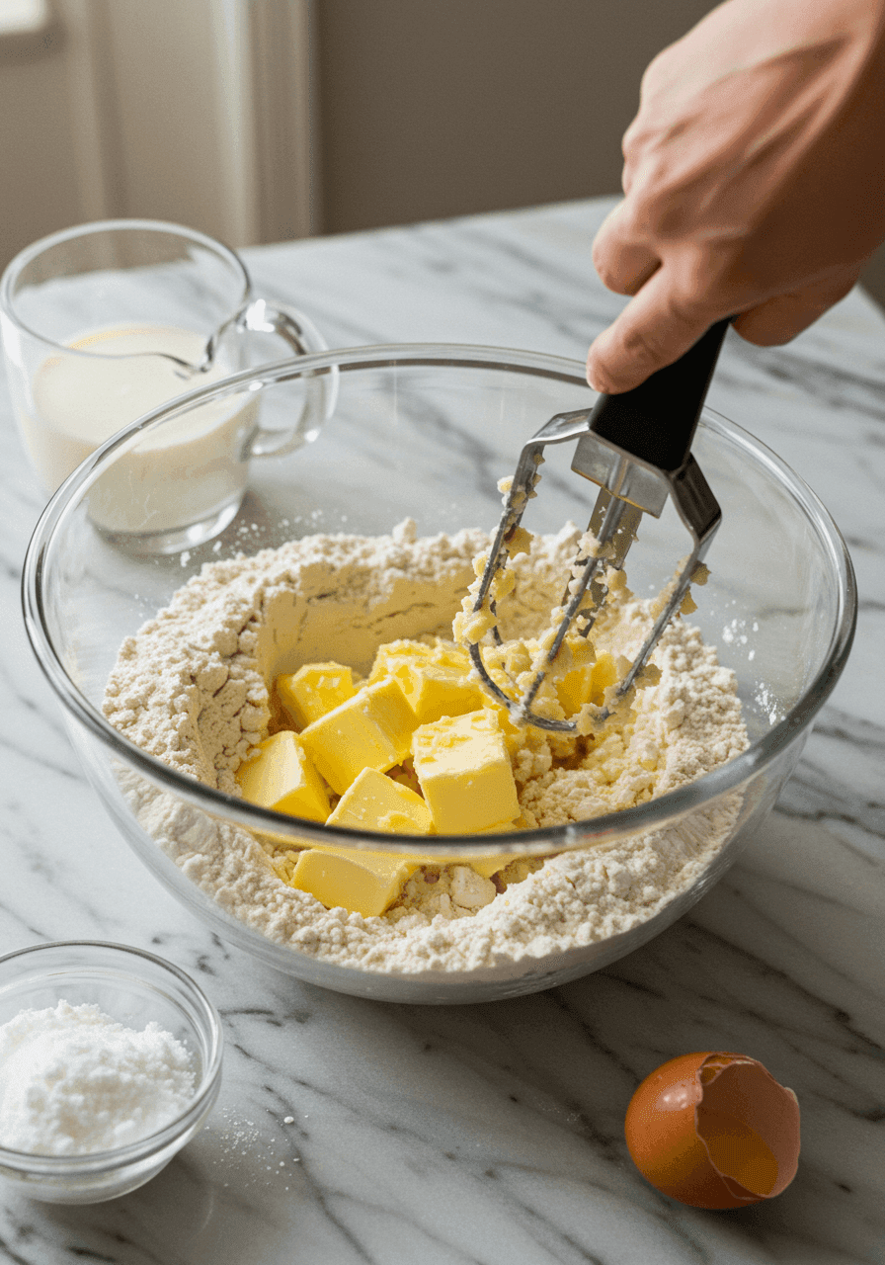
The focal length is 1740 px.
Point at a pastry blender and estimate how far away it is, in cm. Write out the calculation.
Location: (630, 491)
Opposite edges: (513, 718), (725, 320)
Size in pixels = sqrt((725 - 513)^2 + (718 - 320)^2) = 451 px
True size: about 12.3 cm
Distance from the camera = focal length * true size / size in pixels = 1740 * 12.3 / 451 = 47.5 cm
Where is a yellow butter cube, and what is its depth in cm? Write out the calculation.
Location: (352, 878)
Opposite edges: (292, 875), (403, 882)
Size in pixels = sqrt((403 - 292)^2 + (882 - 875)^2) = 111 px
True size: about 3.2 cm
Distance from the camera = focal length * true size / size in pixels = 1740 * 3.2 / 111 = 50.2 cm
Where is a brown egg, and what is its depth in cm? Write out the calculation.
Location: (714, 1131)
Opposite edges: (627, 1110), (798, 1150)
Size in pixels = sqrt((798 - 627)^2 + (1150 - 1110)^2) = 176 px
True size: about 4.7 cm
Distance from the camera = focal length * true size / size in pixels = 1740 * 4.7 / 176 = 46.5 cm
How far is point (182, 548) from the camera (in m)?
0.634
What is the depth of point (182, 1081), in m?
0.479
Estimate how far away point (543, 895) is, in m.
0.492
